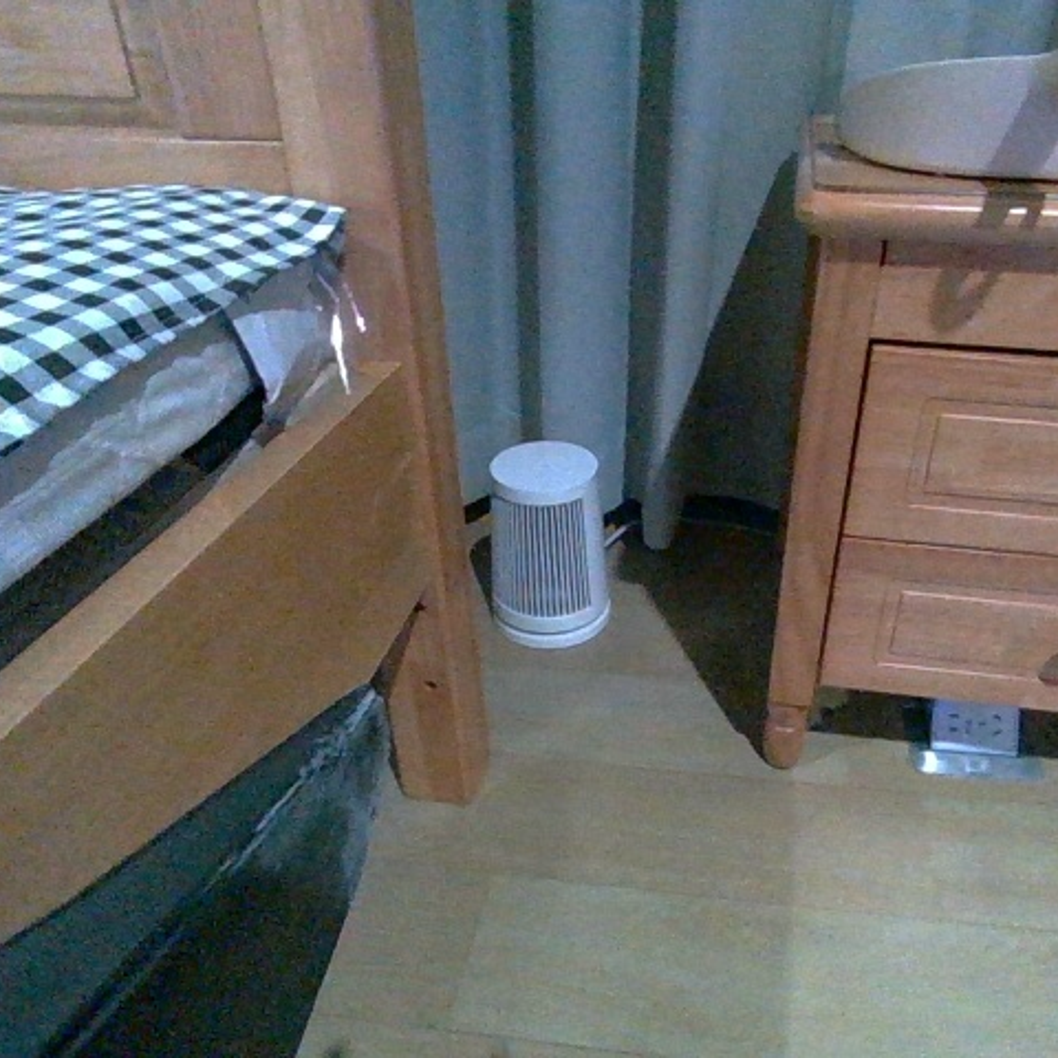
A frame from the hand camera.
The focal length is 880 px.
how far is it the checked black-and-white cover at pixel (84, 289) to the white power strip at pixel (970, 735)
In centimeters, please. About 73.1 cm.
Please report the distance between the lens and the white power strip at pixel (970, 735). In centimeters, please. About 78.8 cm.
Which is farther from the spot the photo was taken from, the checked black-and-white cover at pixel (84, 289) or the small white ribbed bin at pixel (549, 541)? The small white ribbed bin.
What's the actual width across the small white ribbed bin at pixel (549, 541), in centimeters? About 11.3 cm.
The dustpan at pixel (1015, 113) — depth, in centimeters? About 51.0 cm.
